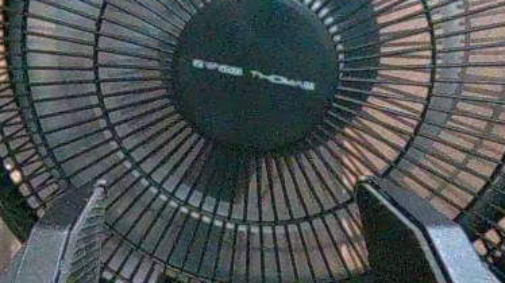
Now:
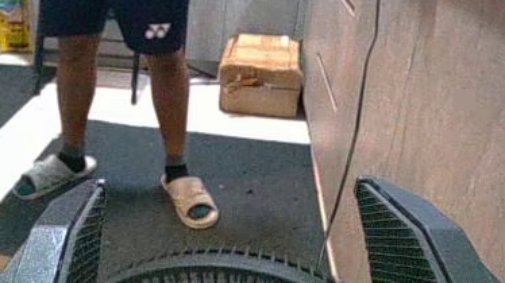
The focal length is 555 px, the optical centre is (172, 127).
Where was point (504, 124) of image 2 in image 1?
out of view
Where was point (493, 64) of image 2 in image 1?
out of view
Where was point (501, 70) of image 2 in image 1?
out of view
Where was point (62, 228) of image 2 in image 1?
on the gripper
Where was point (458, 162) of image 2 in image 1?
out of view
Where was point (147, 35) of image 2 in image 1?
out of view
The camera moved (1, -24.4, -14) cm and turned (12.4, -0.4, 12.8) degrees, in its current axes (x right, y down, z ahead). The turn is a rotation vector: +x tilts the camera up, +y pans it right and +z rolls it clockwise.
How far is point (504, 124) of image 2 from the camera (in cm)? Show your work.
Same point in image 1: out of view, so can't triangulate
Depth by eye: about 53.1 cm
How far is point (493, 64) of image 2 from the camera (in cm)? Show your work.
Same point in image 1: out of view, so can't triangulate
Depth by eye: about 56.7 cm
